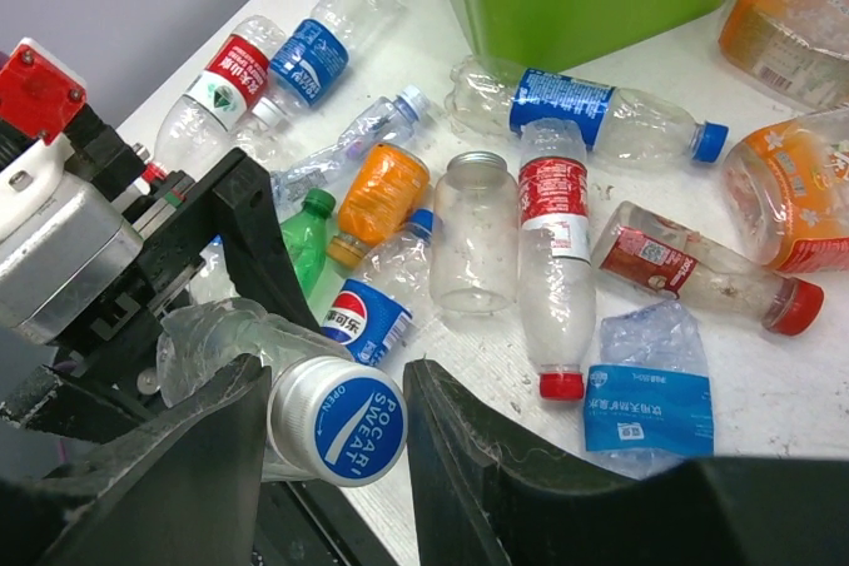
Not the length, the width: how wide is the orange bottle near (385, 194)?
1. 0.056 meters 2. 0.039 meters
1
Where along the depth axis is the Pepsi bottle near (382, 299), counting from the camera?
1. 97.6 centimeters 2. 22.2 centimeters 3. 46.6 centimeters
3
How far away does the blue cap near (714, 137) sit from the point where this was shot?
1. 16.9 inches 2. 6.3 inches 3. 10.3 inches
1
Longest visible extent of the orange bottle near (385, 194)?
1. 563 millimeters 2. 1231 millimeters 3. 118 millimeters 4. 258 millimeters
3
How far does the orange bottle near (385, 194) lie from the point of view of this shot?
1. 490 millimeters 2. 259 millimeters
1
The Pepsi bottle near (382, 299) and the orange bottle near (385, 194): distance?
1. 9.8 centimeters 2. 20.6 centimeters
1
